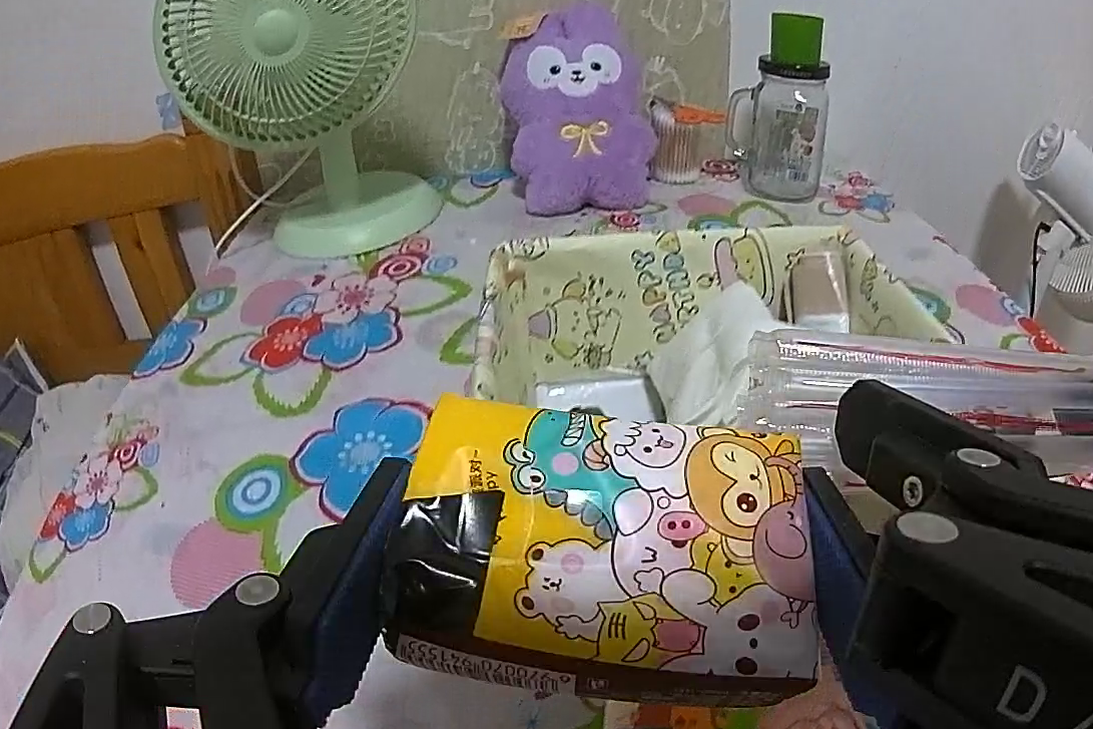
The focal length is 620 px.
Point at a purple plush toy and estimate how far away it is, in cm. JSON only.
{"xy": [584, 146], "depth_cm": 54.4}
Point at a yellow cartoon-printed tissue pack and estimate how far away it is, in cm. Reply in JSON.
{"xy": [584, 554], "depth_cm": 9.4}
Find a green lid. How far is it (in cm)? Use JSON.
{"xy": [795, 33], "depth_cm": 51.3}
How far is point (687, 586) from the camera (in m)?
0.091
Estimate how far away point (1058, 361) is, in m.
0.118
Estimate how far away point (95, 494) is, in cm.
26.6
